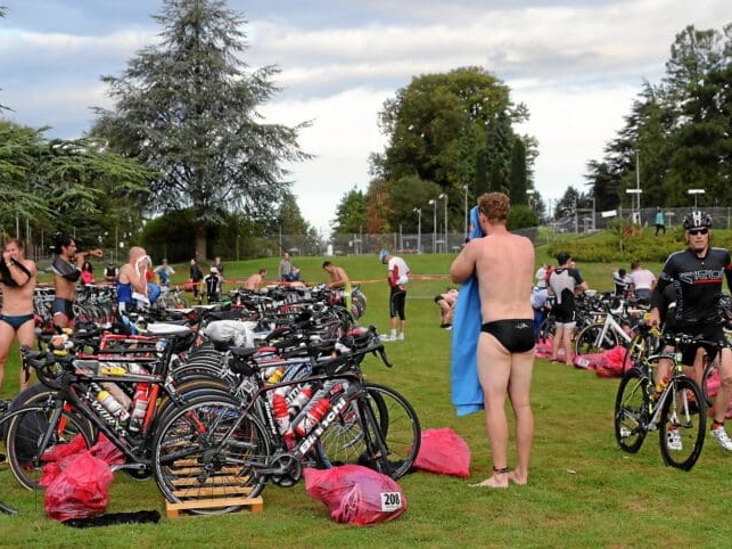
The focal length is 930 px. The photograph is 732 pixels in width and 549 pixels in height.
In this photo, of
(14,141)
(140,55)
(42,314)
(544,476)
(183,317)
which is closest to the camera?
(544,476)

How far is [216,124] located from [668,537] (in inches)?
1714

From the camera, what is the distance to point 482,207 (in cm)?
627

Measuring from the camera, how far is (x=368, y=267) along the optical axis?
47.6m

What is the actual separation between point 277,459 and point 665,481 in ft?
8.98

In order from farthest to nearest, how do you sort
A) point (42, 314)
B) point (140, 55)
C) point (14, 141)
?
point (140, 55) > point (42, 314) > point (14, 141)

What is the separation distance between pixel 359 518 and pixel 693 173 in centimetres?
6496

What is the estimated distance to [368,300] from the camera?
3344 centimetres

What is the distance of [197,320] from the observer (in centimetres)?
946

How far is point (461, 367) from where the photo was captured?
6367 mm

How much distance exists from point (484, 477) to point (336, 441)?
1.15 metres

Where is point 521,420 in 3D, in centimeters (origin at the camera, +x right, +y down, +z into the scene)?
(106, 99, 628)

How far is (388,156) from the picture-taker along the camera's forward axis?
7994 cm

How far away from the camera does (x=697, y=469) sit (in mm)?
6862

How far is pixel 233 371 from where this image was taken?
20.2 feet

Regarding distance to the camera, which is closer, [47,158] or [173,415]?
[173,415]

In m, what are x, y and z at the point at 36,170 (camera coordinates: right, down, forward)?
(-5.29, -1.68, 14.92)

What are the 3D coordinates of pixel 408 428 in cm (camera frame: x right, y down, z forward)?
(30, 110, 658)

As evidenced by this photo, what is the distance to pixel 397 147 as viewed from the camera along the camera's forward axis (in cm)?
7869

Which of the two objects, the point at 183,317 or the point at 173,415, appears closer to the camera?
the point at 173,415

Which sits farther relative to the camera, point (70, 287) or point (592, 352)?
point (592, 352)

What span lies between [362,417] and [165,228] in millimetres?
48495

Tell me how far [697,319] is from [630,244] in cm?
3582
